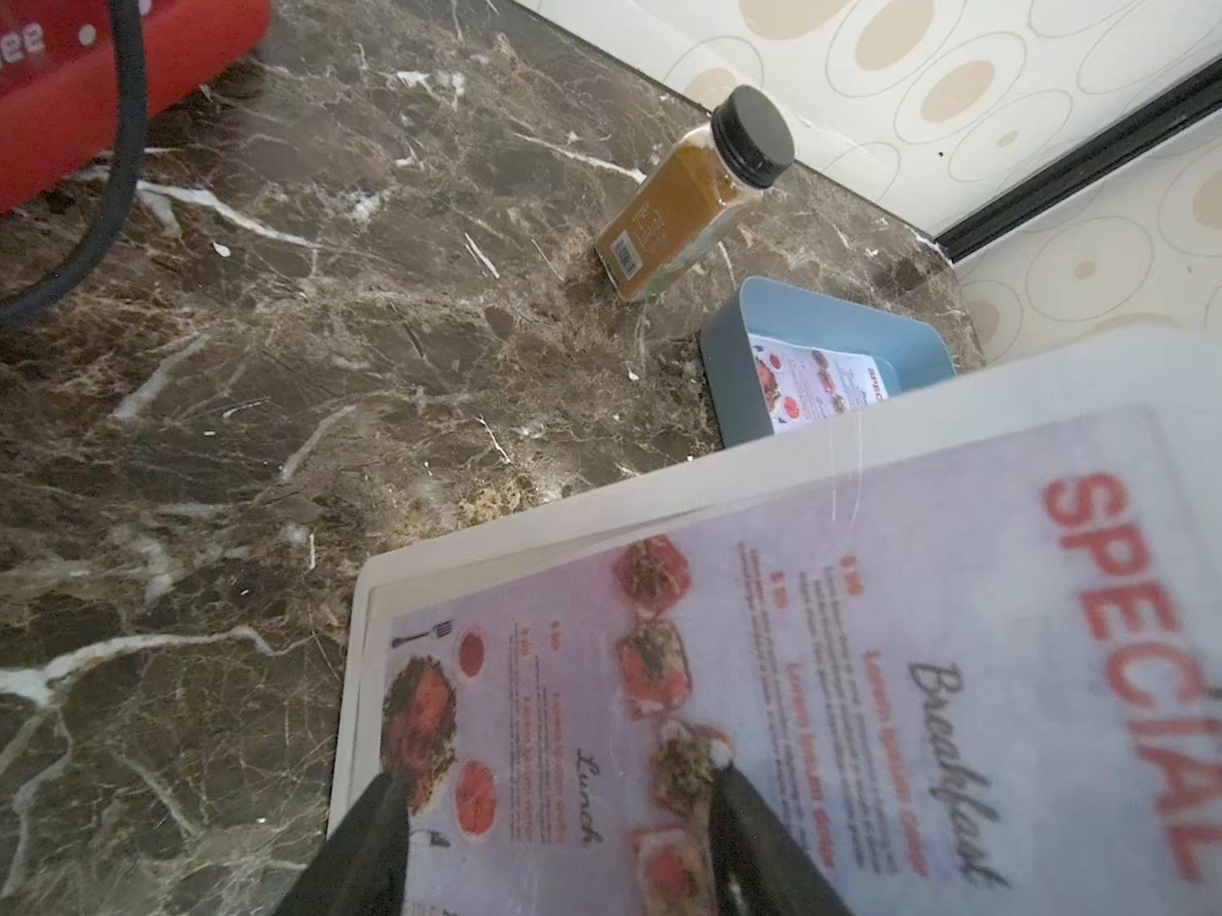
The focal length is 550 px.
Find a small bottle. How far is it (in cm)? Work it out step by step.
Pixel: (712, 179)
Edge pixels: (660, 163), (726, 230)
Apparent span = √((726 - 660)² + (230 - 163)²) = 94 px
Real span ≈ 4.6 cm
Depth = focal length · real span / apparent span = 550 · 4.6 / 94 = 26.9 cm
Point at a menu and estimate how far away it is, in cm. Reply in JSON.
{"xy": [942, 640], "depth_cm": 7.8}
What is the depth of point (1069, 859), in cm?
6.6
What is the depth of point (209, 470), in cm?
19.5
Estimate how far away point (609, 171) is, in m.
0.361
